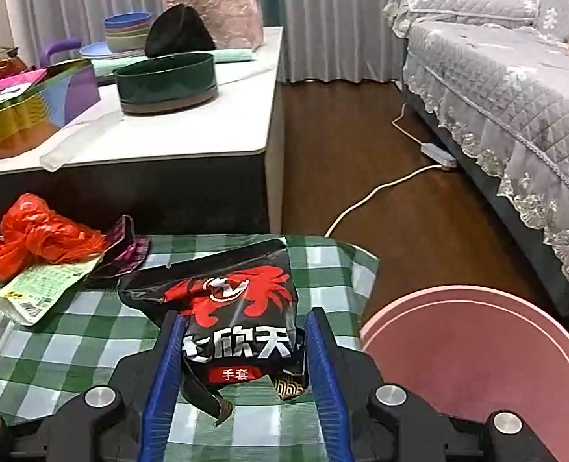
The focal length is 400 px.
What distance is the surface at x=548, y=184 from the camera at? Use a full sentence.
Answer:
In camera coordinates, the surface at x=548, y=184 has a depth of 62.8 centimetres.
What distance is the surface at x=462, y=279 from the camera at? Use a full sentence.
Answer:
In camera coordinates, the surface at x=462, y=279 has a depth of 79.2 centimetres.
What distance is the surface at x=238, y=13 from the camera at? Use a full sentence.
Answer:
In camera coordinates, the surface at x=238, y=13 has a depth of 79.1 centimetres.
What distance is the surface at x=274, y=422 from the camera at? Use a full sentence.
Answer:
In camera coordinates, the surface at x=274, y=422 has a depth of 24.6 centimetres.
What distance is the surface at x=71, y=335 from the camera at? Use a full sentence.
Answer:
In camera coordinates, the surface at x=71, y=335 has a depth of 30.9 centimetres.
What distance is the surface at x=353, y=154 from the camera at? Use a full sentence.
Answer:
In camera coordinates, the surface at x=353, y=154 has a depth of 133.7 centimetres.
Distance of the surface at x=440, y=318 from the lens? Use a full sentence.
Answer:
From the lens, the surface at x=440, y=318 is about 39.6 centimetres away.
